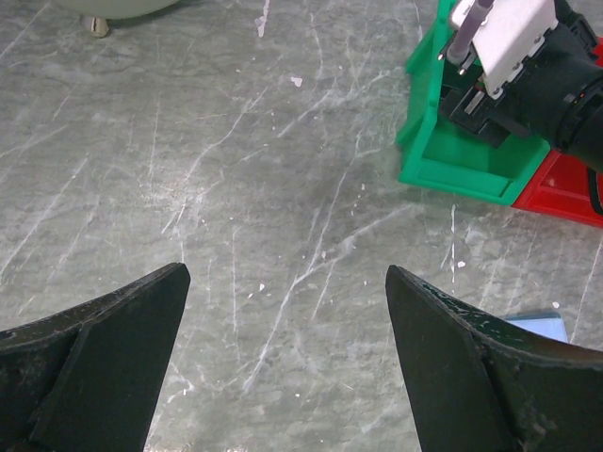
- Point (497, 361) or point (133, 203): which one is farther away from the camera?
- Point (133, 203).
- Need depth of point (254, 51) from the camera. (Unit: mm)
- 398 millimetres.
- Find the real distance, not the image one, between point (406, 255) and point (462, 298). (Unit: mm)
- 72 millimetres.
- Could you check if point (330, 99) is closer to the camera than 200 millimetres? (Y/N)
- N.
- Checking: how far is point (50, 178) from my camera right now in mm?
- 340 millimetres.
